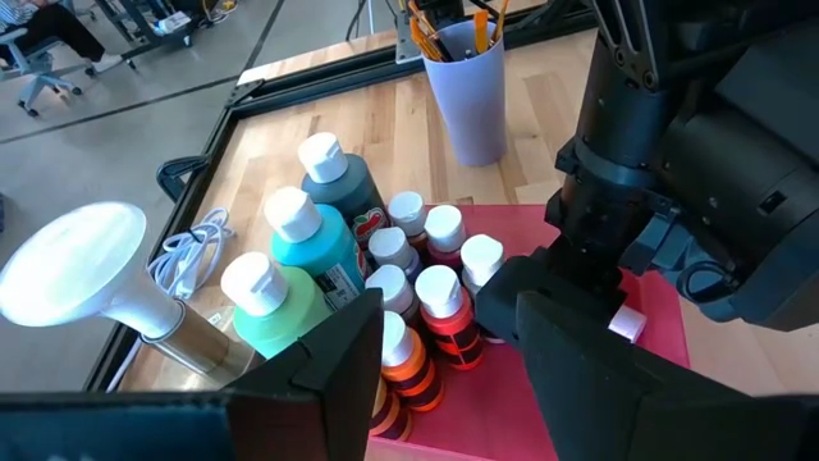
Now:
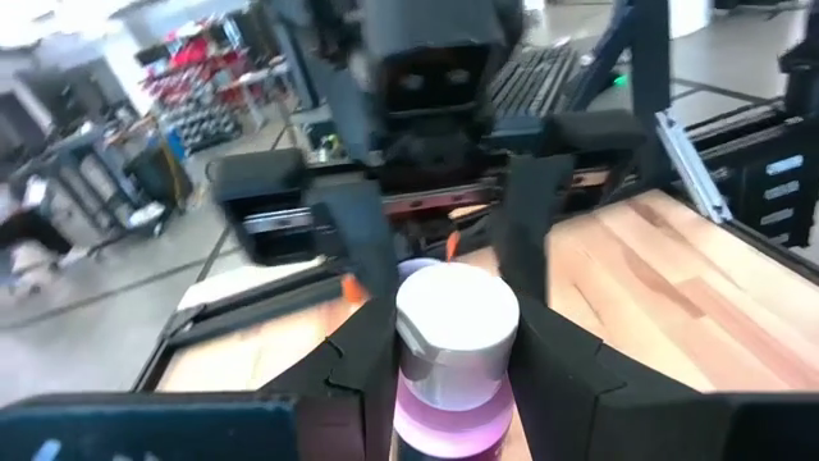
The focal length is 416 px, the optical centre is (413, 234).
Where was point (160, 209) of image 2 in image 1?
[188, 18]
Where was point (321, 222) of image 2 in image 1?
moved
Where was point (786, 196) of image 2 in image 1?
out of view
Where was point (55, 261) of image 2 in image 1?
[90, 65]
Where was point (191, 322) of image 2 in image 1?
[250, 95]
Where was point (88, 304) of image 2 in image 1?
[128, 110]
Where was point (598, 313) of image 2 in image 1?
hidden
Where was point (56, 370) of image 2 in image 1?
[111, 167]
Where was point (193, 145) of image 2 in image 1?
out of view
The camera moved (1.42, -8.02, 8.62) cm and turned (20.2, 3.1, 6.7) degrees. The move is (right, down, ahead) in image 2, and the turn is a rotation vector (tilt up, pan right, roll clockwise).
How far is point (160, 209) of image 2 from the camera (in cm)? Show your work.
In image 1: (188, 18)
Lens distortion: small
Without the rotation = (188, 18) rotated by (-20.2, -3.1, -6.7) degrees = (168, 203)
Disparity in x = 168 - 160 = 8 px, too small to triangulate
Depth ~ 385.8 cm
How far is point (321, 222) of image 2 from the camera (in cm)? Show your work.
In image 1: it moved, so can't triangulate
Depth ~ 17.0 cm
